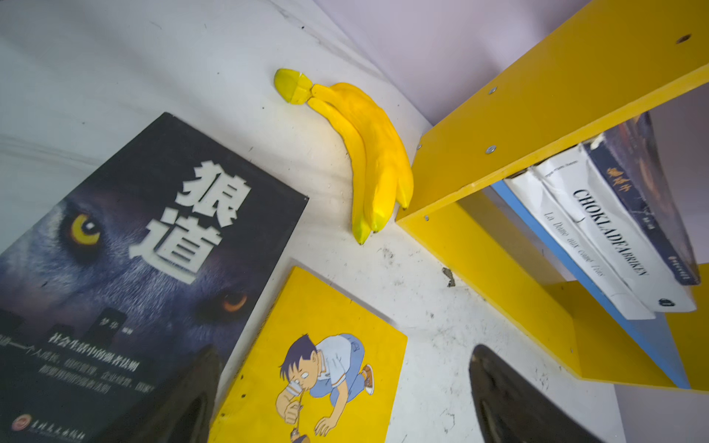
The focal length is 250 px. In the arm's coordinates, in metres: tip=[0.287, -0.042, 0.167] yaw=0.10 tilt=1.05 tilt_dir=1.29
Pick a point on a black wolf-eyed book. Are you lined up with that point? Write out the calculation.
Black wolf-eyed book: at (134, 260)
Spot straight below the gripper: (254, 356)
Error right in the image: about -0.094 m
Error up in the image: about 0.057 m
Image right, in the arm's axes = (cos(yaw), sin(yaw)) = (cos(0.10), sin(0.10)) = (0.995, 0.100)
Image up, in the arm's axes = (-sin(yaw), cos(yaw)) = (-0.100, 0.995)
Move = error right * image right + error up * image up = -0.094 * (0.995, 0.100) + 0.057 * (-0.100, 0.995) = (-0.099, 0.047) m
Target = tip + move = (0.287, -0.042) + (-0.099, 0.047) = (0.188, 0.005) m
Distance to move = sqrt((-0.099)^2 + 0.047^2) = 0.110 m
Lined up (within 0.02 m)? 0.110 >= 0.02, so no
